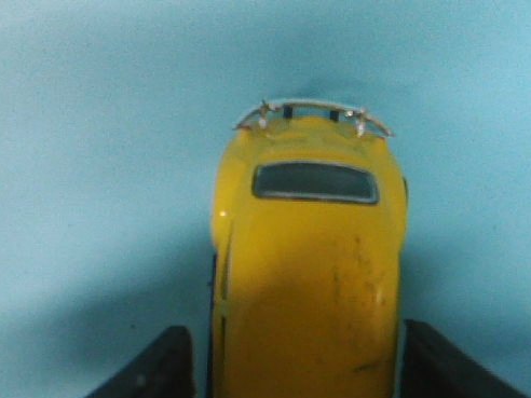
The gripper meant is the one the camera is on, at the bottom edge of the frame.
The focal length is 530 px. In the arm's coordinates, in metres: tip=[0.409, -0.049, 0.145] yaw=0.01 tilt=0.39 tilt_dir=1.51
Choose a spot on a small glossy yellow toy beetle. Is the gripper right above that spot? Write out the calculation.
Small glossy yellow toy beetle: at (310, 200)
Spot straight below the gripper: (291, 388)
Error right in the image ≈ 0.001 m
Error up in the image ≈ 0.041 m
Image right, in the arm's axes = (cos(yaw), sin(yaw)) = (cos(0.01), sin(0.01)) = (1.000, 0.010)
Image up, in the arm's axes = (-sin(yaw), cos(yaw)) = (-0.010, 1.000)
Move = error right × image right + error up × image up = 0.001 × (1.000, 0.010) + 0.041 × (-0.010, 1.000) = (0.001, 0.041) m
Target = tip + move = (0.409, -0.049) + (0.001, 0.041) = (0.410, -0.008) m
Length of the move = √(0.001² + 0.041²) = 0.041 m
Lined up (within 0.02 m)? 0.041 ≥ 0.02, so no
